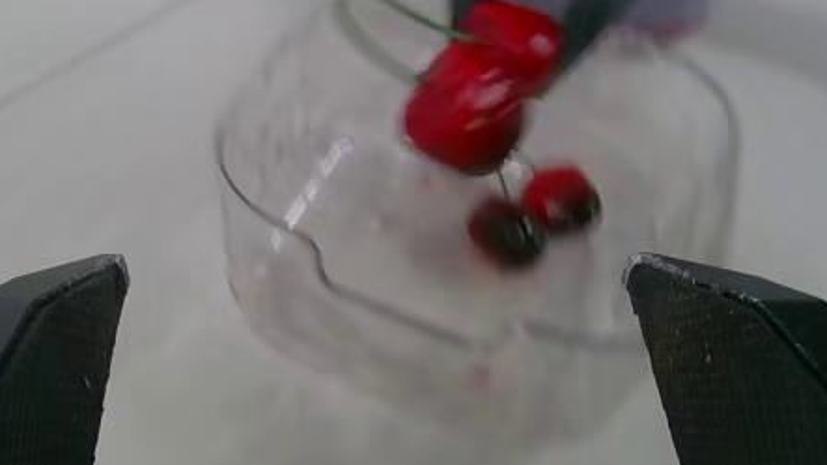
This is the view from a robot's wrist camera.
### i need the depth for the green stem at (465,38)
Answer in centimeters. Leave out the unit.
19.7

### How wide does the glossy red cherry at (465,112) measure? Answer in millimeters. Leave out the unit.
31

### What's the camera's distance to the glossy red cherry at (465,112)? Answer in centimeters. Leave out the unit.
19.3

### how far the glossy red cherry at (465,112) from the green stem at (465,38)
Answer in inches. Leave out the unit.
0.8

